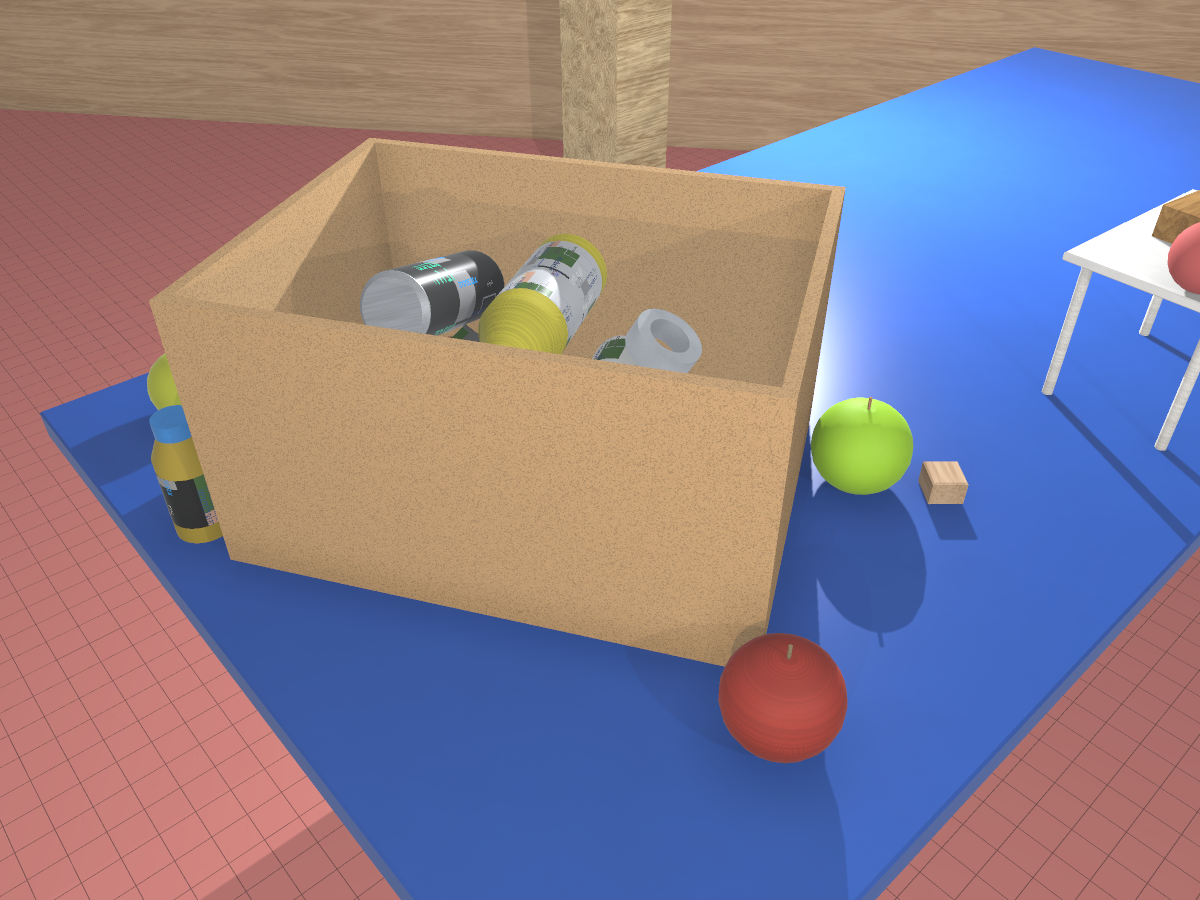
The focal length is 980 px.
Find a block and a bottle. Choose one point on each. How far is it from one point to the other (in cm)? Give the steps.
Block: pixel (943, 482), depth ≈ 77.6 cm
Bottle: pixel (546, 297), depth ≈ 69.5 cm
Gap in the image plane ≈ 33.8 cm
Depth gap = 77.6 − 69.5 = 8.1 cm
Distance = √(gap in the image plane² + depth gap²) = √(33.8² + 8.1²) = 34.8 cm
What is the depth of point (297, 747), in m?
0.609
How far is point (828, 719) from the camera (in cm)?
56.1
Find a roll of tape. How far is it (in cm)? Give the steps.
Position in the image: (668, 333)
Opposite edges: (627, 334), (700, 345)
Span in pixels = √((700 − 627)² + (345 − 334)²) = 74 px
Actual span ≈ 5.5 cm
Depth = focal length × actual span ÷ span in pixels = 980 × 5.5 ÷ 74 = 72.8 cm
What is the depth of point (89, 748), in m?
1.551
